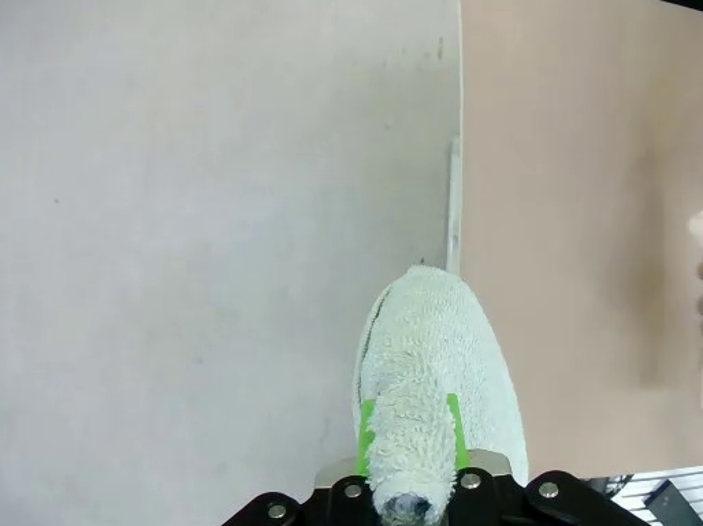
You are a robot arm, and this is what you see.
<question>distance from camera to point [416, 146]? In cm, please.</question>
<answer>140 cm</answer>
<question>What's the distance to point [242, 316] from the camera position? In cm, please.</question>
<answer>141 cm</answer>
<question>Tell me the distance from the viewpoint to point [532, 293]. In cm, please.</question>
<answer>55 cm</answer>
<question>Give the depth of point [32, 165] relative to the camera. In cm, please.</question>
<answer>138 cm</answer>
<question>How far off is point [282, 159] from whoever took this picture? In cm, please.</question>
<answer>138 cm</answer>
